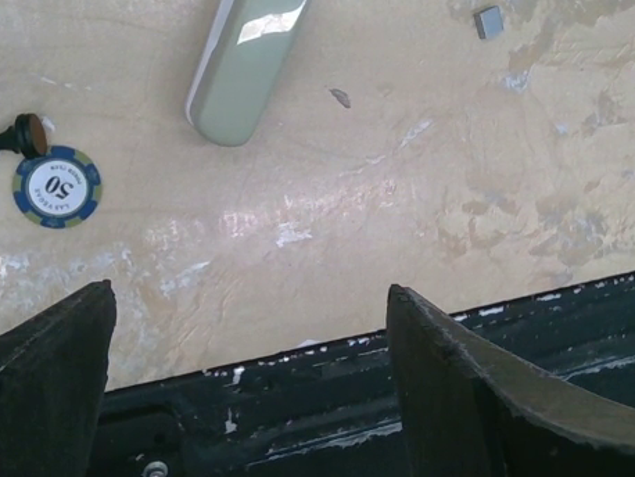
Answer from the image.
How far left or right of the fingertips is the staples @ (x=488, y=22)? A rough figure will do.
Right: 0.12 m
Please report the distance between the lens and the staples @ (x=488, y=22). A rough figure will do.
0.33 m
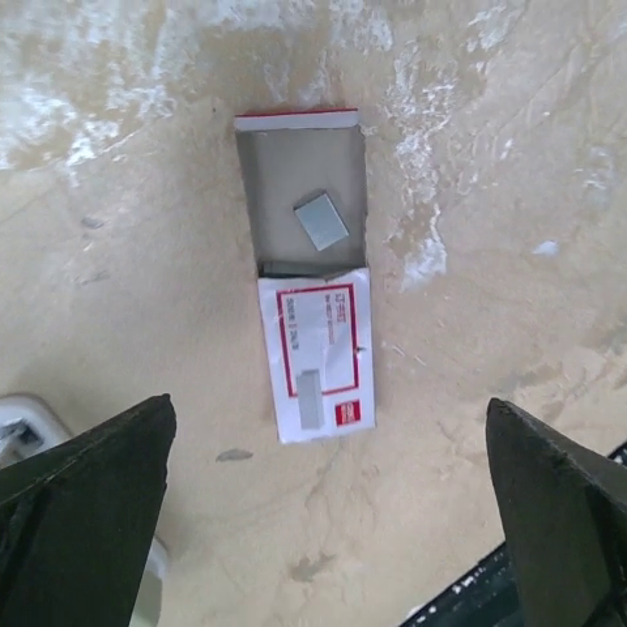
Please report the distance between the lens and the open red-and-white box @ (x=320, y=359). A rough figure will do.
0.20 m
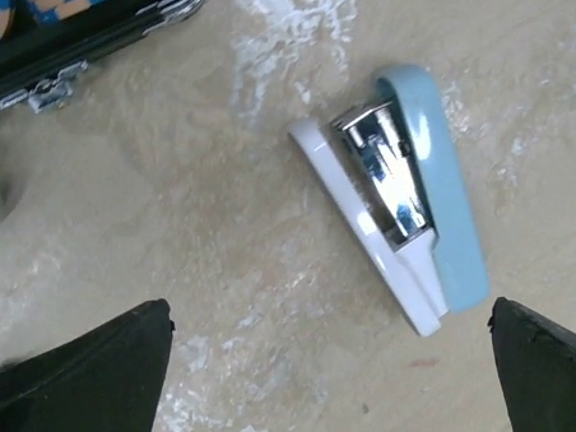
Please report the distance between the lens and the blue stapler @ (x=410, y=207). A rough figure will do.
0.22 m
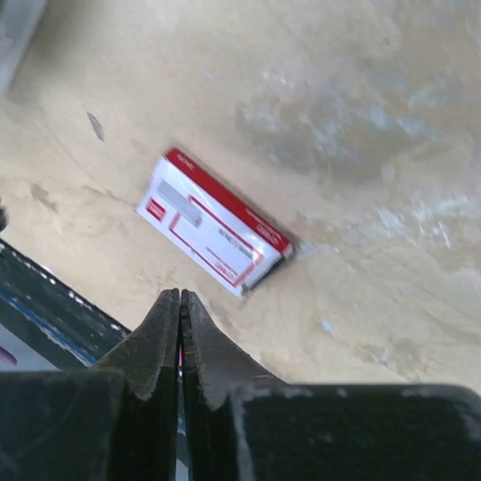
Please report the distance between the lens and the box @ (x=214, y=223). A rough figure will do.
0.20 m
